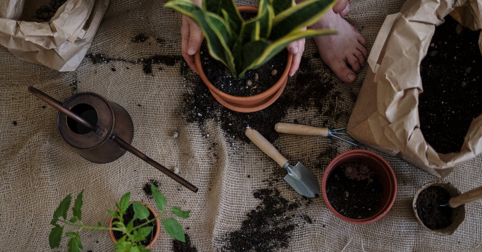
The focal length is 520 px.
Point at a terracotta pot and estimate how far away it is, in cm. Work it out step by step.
Position in the image: (246, 100)
Edge pixels: (199, 72), (280, 95)
Size in the image = sqrt((280 - 199)**2 + (95 - 72)**2) = 84 px
Real size ~ 16.1 cm
Distance from the camera = focal length * real size / size in the image = 520 * 16.1 / 84 = 99.7 cm
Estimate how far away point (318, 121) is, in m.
1.084
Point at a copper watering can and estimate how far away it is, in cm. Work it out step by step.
Position in the image: (99, 129)
Edge pixels: (28, 87), (196, 190)
Size in the image = sqrt((196 - 28)**2 + (190 - 87)**2) = 197 px
Real size ~ 38.4 cm
Distance from the camera = focal length * real size / size in the image = 520 * 38.4 / 197 = 101.4 cm
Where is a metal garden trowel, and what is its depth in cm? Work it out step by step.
Position in the image: (293, 172)
Edge pixels: (246, 129), (318, 195)
Size in the image = sqrt((318 - 246)**2 + (195 - 129)**2) = 98 px
Real size ~ 20.0 cm
Distance from the camera = focal length * real size / size in the image = 520 * 20.0 / 98 = 106.1 cm
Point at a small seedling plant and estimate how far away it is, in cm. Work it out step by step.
Position in the image: (117, 223)
Edge pixels: (52, 225), (188, 217)
Size in the image = sqrt((188 - 52)**2 + (225 - 217)**2) = 136 px
Real size ~ 22.9 cm
Distance from the camera = focal length * real size / size in the image = 520 * 22.9 / 136 = 87.6 cm
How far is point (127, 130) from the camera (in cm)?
109.0
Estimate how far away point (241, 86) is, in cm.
96.7
